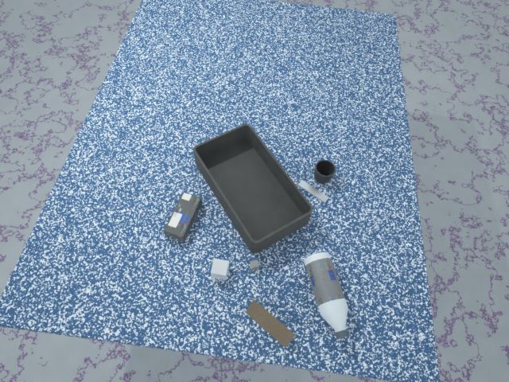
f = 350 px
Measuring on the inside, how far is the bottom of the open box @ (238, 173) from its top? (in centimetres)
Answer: 6.8 cm
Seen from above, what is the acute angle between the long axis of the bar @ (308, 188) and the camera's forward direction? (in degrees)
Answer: 56 deg
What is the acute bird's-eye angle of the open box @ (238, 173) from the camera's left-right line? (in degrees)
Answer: 59 deg
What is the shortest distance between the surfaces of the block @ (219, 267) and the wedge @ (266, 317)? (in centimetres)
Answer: 8.7 cm
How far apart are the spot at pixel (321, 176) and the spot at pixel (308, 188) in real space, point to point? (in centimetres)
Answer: 5.5 cm
